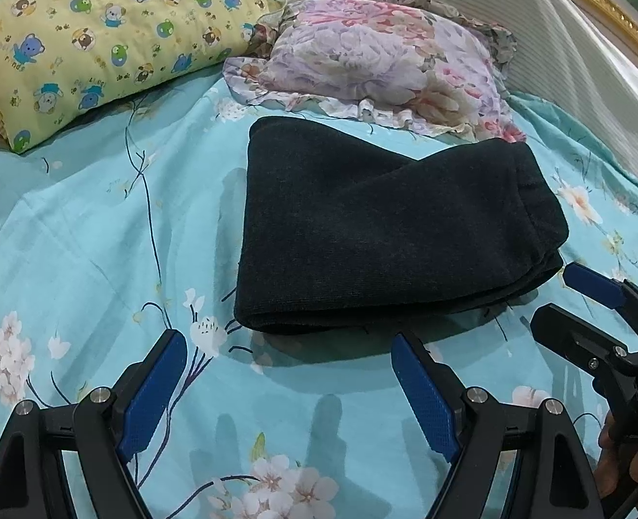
What distance is the yellow bear-print pillow seen at (x=110, y=22) from the camera at?
[A] 19.0 cm
[B] 31.3 cm
Answer:
[A]
Which sits closer to the camera, the turquoise floral bedsheet seen at (x=51, y=226) or the floral pillow seen at (x=383, y=66), in this frame?
[A] the floral pillow
[B] the turquoise floral bedsheet
Answer:
[B]
Can you tell how far the black pants seen at (x=383, y=226) is from the camera?
[A] 23.7 cm
[B] 15.4 cm
Answer:
[B]
Depth order question: does the spot at pixel (x=494, y=359) come after the spot at pixel (x=447, y=403) going away from the camera?
[A] No
[B] Yes
Answer:
[B]
the depth at the spot at pixel (x=62, y=335)?
[A] 12.7 cm
[B] 47.5 cm
[C] 24.6 cm
[D] 6.6 cm
Answer:
[A]
Tell me the distance from the viewpoint to the spot at pixel (x=244, y=309).
[A] 13.5 cm
[B] 9.2 cm
Answer:
[A]
